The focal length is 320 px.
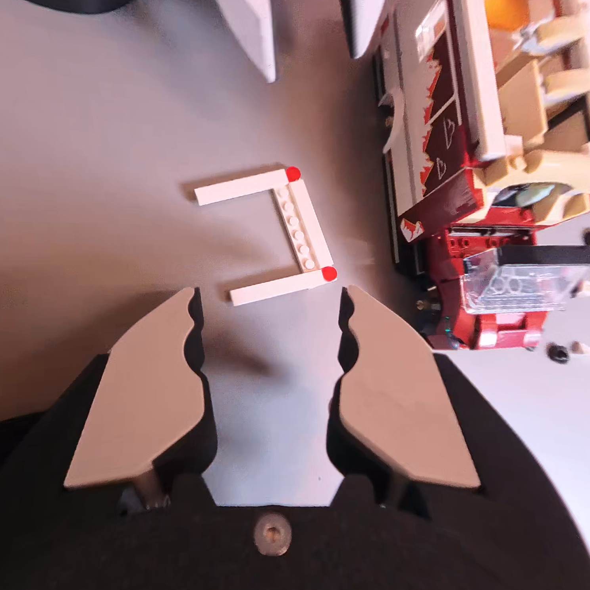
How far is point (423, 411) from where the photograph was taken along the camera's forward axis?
0.07 meters

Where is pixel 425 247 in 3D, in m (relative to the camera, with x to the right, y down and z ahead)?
(0.065, -0.023, 0.169)

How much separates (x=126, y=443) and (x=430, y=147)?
0.541 feet

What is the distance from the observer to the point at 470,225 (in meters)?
0.15

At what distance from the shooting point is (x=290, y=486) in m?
0.15

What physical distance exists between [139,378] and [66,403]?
0.02 meters

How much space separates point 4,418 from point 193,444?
121 mm

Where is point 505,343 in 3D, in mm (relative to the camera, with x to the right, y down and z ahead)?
(95, 23, 152)

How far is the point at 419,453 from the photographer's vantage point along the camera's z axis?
6.6 centimetres

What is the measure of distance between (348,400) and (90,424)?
59 mm

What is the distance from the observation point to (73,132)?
6.03 inches

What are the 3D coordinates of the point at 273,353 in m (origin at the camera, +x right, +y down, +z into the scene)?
(-0.012, 0.030, 0.161)

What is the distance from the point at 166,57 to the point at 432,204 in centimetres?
15.8

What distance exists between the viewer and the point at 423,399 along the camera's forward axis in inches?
3.09

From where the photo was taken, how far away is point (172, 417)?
2.72 inches

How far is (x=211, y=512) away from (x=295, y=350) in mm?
115

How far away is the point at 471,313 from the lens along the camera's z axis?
0.15 metres

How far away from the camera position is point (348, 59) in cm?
20.1
